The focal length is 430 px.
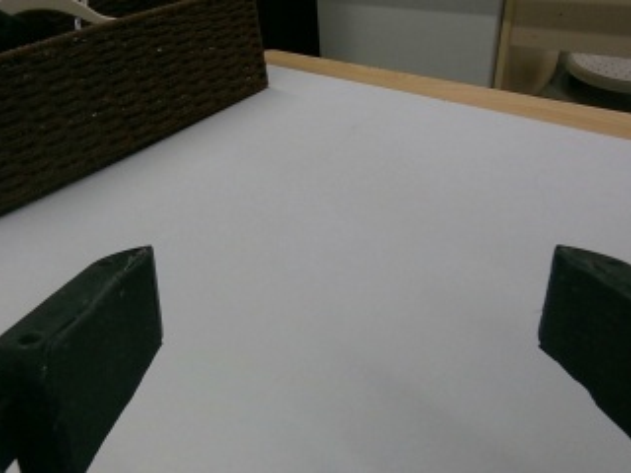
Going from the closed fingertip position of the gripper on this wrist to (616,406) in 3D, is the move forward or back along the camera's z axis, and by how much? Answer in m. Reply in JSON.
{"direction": "back", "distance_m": 0.034}

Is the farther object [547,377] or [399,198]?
[399,198]

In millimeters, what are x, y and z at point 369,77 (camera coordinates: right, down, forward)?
(72, -212, 572)

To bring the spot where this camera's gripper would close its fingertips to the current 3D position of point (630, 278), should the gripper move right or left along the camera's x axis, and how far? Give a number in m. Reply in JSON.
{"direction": "right", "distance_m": 0.050}

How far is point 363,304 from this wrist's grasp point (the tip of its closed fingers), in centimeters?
15.3

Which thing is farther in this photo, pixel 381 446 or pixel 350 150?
pixel 350 150

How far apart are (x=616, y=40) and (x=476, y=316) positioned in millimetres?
1332

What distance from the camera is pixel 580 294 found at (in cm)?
8.5

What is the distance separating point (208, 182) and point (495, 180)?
24.6 centimetres

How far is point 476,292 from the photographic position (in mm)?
257

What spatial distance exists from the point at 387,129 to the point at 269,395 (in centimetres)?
29.5

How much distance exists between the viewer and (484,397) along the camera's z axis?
0.207m

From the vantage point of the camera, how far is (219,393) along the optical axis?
0.740 feet

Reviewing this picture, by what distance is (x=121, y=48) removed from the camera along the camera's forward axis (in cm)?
40.2

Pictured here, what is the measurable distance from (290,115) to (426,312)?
305 millimetres

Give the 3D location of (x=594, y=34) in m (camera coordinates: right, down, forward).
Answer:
(0.788, -0.571, 1.209)

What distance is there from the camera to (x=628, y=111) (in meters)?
1.527

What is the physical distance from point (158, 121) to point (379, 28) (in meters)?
1.331

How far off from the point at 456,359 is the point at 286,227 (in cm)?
15.7

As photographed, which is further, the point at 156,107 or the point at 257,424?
the point at 156,107

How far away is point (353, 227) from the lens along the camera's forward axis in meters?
0.317

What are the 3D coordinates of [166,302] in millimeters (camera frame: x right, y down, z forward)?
(-98, 44, 281)

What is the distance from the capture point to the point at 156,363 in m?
0.244

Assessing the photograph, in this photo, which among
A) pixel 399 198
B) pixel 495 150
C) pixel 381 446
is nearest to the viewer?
pixel 381 446

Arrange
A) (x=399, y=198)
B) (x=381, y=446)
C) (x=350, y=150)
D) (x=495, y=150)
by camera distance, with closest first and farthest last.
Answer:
(x=381, y=446)
(x=399, y=198)
(x=495, y=150)
(x=350, y=150)

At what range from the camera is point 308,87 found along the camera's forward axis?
0.536 meters

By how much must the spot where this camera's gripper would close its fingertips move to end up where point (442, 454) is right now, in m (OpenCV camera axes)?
(0.049, 0.090, 0.077)
